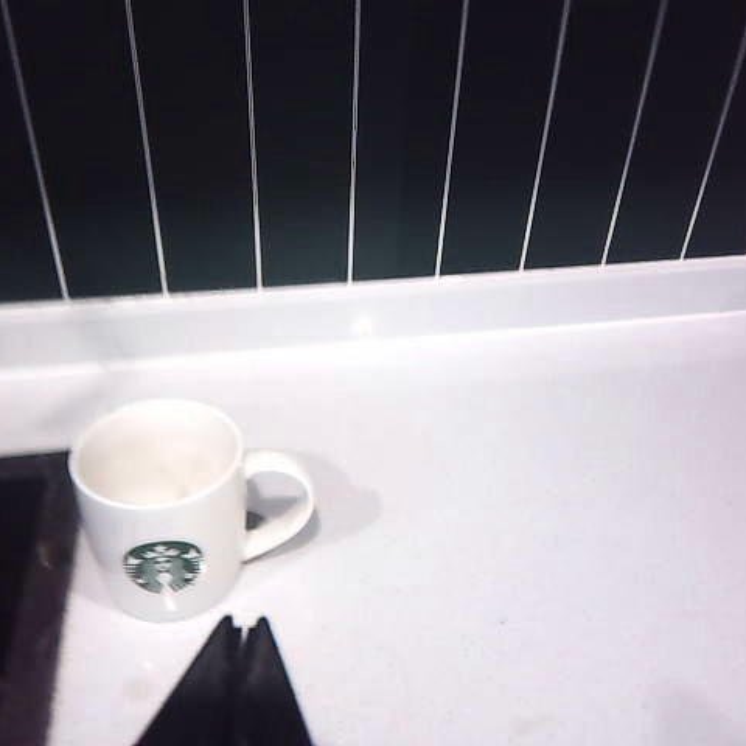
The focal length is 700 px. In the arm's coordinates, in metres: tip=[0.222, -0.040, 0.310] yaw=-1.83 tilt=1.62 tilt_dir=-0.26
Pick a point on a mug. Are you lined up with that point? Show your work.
Mug: at (167, 507)
Going straight down, the gripper lands: below the image
Offset right in the image ≈ -0.066 m
Offset up in the image ≈ 0.193 m
Image right, in the arm's axes = (cos(yaw), sin(yaw)) = (cos(-1.83), sin(-1.83)) = (-0.256, -0.967)
Image up, in the arm's axes = (-sin(yaw), cos(yaw)) = (0.967, -0.256)
Move = offset right · image right + offset up · image up = -0.066 · (-0.256, -0.967) + 0.193 · (0.967, -0.256) = (0.204, 0.014) m
Goal = tip + move = (0.222, -0.040) + (0.204, 0.014) = (0.426, -0.026) m
Length of the move = √(0.204² + 0.014²) = 0.204 m
Lined up (within 0.02 m)? 0.204 ≥ 0.02, so no
